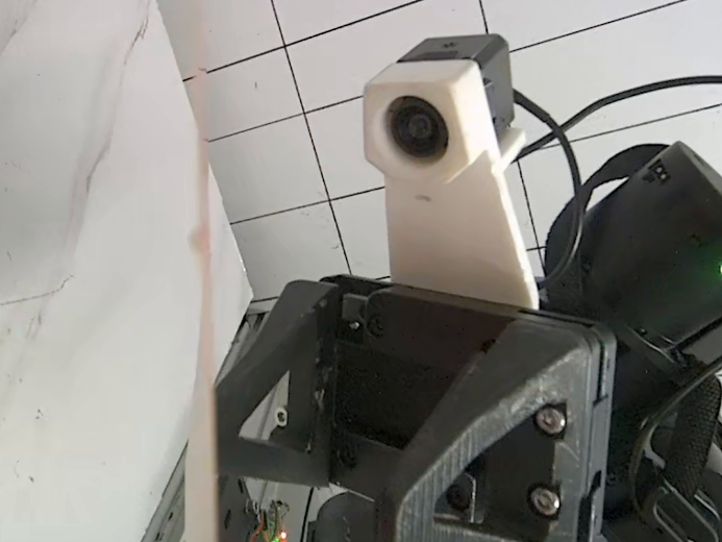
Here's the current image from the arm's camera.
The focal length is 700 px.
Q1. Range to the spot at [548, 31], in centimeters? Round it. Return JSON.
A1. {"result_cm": 61}

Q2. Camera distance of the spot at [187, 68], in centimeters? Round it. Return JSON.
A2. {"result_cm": 63}

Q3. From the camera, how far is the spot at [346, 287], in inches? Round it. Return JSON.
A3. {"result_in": 10}

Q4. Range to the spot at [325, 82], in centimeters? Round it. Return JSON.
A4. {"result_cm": 63}

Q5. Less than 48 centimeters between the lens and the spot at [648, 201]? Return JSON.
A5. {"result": true}

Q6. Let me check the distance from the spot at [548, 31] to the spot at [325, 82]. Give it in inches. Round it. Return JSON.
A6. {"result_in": 7}

